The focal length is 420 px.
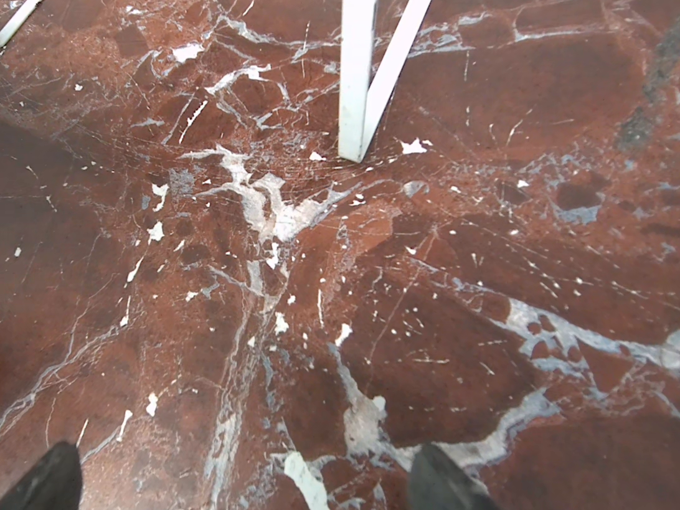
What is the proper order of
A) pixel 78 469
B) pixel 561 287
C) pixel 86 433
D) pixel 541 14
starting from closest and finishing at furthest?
pixel 78 469 → pixel 86 433 → pixel 561 287 → pixel 541 14

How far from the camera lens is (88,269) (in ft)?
0.665

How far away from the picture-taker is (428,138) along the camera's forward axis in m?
0.235

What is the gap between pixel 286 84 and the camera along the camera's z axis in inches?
9.78

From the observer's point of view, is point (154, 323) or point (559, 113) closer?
point (154, 323)

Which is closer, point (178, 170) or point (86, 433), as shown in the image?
point (86, 433)

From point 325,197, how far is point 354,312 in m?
0.058

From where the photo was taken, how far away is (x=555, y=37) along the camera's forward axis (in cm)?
26.0

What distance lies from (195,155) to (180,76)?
0.062 m

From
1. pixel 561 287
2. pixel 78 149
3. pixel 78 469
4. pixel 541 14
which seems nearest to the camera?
pixel 78 469

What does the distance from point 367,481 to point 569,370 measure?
0.296 ft

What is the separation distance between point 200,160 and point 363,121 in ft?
0.315

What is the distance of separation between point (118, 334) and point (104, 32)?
8.35 inches

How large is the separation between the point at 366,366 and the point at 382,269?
0.139 ft

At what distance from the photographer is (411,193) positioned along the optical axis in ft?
0.732

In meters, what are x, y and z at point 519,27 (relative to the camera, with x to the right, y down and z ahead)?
(0.099, -0.123, 0.263)

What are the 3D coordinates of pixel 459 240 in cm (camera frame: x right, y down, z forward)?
(5.3, -0.7, 21.5)

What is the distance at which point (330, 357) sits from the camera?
7.62 inches

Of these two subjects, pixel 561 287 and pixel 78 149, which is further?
pixel 78 149

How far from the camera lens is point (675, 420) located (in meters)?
0.192

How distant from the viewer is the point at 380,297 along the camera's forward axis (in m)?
0.204

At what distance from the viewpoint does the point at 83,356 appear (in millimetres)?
187

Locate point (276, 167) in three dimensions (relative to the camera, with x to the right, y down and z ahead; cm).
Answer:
(-3.6, -4.5, 22.7)
